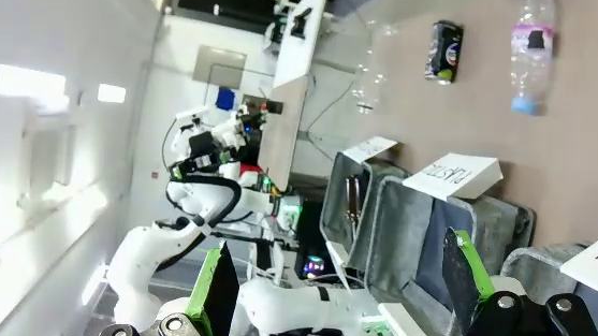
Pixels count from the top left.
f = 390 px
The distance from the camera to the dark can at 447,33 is 64.9cm.
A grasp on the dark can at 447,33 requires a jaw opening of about 5.3cm.
